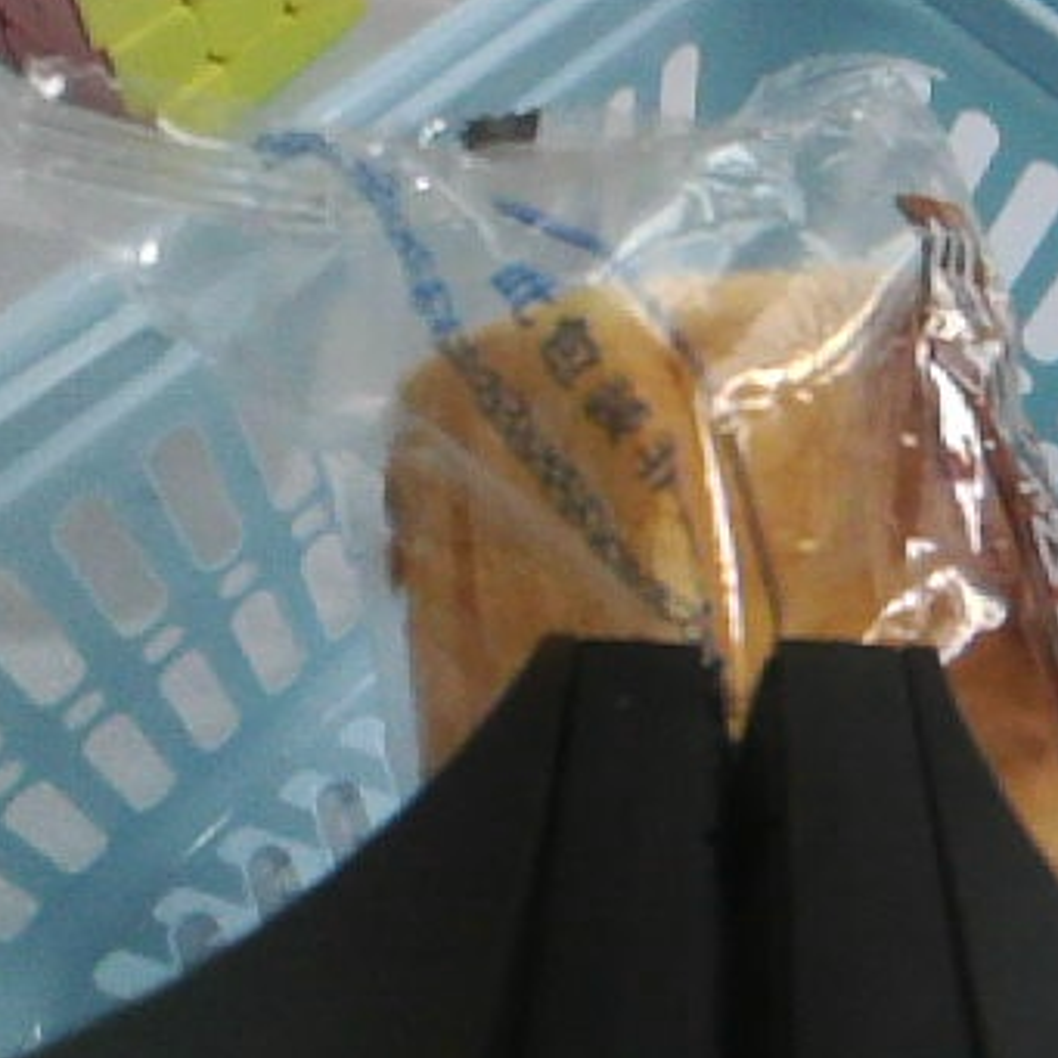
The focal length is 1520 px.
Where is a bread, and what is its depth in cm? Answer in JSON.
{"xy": [708, 460], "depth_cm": 14.5}
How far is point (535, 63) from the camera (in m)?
0.289
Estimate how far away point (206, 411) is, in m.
0.273
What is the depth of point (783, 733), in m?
0.101
